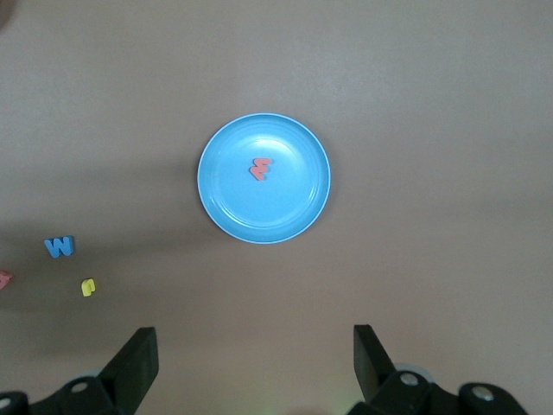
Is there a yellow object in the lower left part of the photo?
Yes, there is a small yellow piece there.
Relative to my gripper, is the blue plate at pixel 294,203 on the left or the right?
right
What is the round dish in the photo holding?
A small red letter-shaped piece is on the blue plate.
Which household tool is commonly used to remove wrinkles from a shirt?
A clothes iron
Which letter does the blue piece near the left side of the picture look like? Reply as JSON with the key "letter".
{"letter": "W"}
